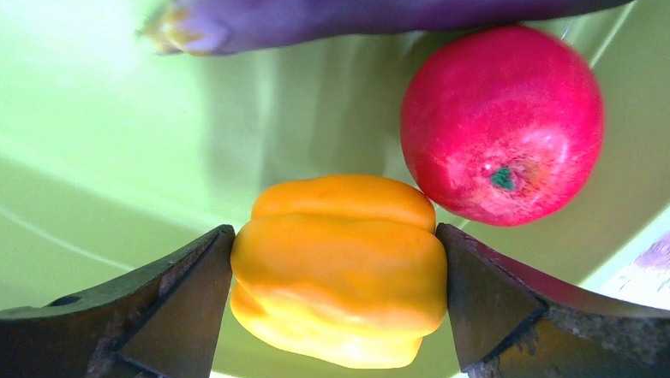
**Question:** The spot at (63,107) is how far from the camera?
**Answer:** Around 0.193 m.

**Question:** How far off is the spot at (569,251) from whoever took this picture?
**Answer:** Its depth is about 0.151 m.

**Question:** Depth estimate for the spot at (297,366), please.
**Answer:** Looks like 0.192 m.

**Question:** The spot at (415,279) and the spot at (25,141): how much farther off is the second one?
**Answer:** The spot at (25,141) is farther by 0.084 m.

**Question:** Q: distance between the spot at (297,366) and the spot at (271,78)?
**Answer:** That's roughly 0.148 m.

